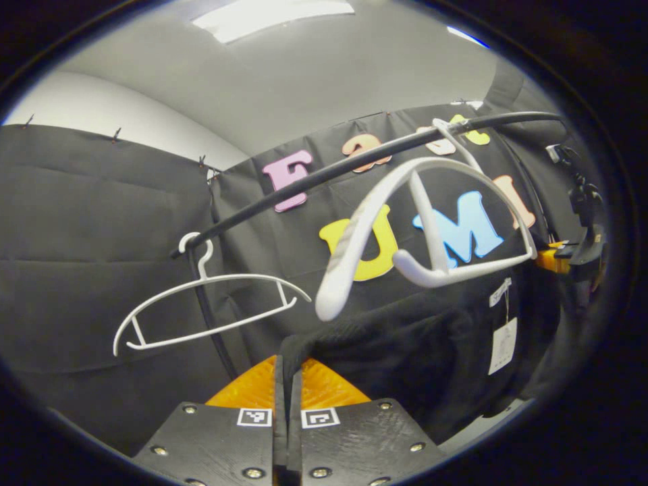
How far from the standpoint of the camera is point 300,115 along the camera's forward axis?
213.5cm

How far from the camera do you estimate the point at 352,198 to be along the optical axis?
949mm

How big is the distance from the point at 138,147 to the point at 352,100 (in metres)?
2.286

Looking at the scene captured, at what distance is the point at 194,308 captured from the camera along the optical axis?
713 mm

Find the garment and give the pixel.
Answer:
(426,351)

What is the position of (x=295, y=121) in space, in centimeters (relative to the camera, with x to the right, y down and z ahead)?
(-27.4, -167.0, 221.2)

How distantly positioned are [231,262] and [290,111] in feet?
6.871

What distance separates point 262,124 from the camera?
83.31 inches

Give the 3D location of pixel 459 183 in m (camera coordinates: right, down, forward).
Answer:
(0.623, -0.294, 0.804)

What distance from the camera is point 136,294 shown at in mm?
503

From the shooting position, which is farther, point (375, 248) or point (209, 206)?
point (209, 206)

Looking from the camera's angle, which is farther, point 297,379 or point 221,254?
point 221,254

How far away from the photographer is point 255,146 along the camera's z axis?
2.464m

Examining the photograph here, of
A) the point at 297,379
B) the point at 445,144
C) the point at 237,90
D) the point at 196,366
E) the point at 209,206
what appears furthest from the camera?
the point at 237,90

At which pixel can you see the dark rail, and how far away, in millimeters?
[366,158], 257 millimeters

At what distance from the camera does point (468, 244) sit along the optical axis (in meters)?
0.740

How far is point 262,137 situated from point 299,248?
7.071 feet

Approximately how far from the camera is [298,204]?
39.80 inches

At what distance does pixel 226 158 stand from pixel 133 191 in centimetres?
159.1
